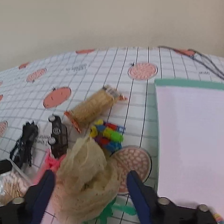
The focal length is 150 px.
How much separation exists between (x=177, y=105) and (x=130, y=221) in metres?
0.18

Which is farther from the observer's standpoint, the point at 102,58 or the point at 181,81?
the point at 102,58

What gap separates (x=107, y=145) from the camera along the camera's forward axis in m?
0.17

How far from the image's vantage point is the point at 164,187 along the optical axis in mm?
151

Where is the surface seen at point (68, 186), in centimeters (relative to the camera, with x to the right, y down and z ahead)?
(-4.2, 7.2, 12.4)

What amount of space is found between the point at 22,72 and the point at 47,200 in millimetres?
535

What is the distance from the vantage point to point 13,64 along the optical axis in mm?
615

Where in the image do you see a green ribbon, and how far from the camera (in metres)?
[105, 217], 0.138 metres

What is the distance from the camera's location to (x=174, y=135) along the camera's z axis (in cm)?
19.4

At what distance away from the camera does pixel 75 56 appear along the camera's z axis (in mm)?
412

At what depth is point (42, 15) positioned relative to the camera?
394 millimetres

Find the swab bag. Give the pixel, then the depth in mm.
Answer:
(13,187), 143 mm

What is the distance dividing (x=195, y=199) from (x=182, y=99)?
0.525 ft

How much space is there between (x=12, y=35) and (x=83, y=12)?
35.7 cm

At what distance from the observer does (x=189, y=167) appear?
0.524 feet

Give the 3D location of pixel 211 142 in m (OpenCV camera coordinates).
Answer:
(0.148, 0.037, 0.174)

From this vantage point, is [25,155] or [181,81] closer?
[25,155]

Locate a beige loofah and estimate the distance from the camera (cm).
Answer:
(86, 187), 12.7 cm

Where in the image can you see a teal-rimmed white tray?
(205, 146)

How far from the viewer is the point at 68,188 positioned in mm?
124

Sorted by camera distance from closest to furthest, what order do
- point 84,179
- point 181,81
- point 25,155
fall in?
1. point 84,179
2. point 25,155
3. point 181,81

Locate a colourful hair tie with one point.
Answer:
(219,220)
